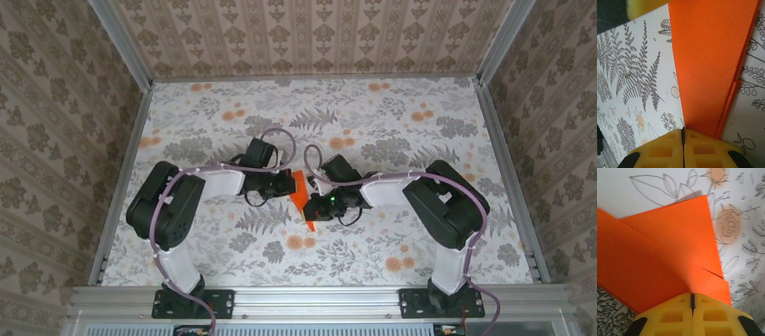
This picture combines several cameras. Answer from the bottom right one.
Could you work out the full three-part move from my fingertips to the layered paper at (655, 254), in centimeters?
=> 2.0 left, 3.4 up, 0.0 back
